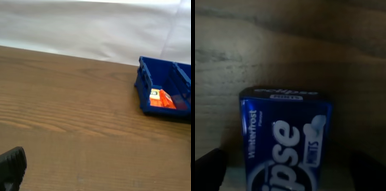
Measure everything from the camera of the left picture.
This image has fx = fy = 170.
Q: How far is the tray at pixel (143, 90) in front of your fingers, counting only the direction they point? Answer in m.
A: 0.299 meters or so.
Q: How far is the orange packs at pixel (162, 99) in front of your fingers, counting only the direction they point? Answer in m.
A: 0.290 meters or so.
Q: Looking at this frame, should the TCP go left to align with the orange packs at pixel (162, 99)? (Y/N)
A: N
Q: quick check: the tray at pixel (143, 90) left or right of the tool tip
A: Easy: right.
